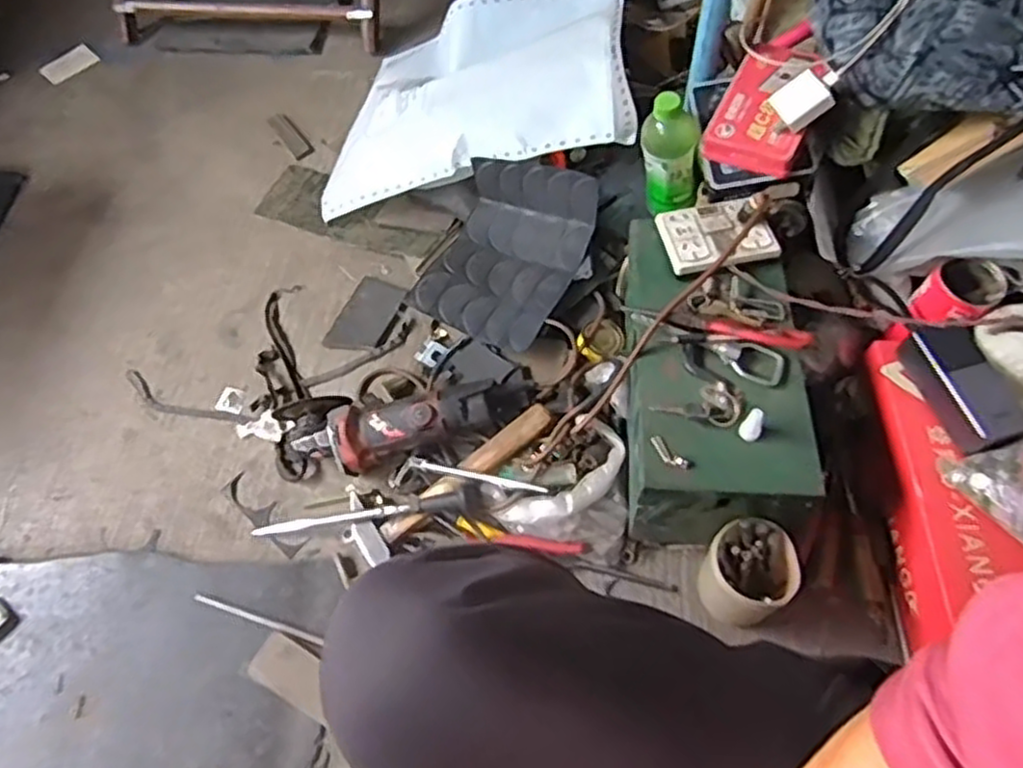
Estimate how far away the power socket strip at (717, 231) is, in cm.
82.9
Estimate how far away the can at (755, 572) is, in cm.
73.3
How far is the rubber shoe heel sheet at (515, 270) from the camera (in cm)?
94.5
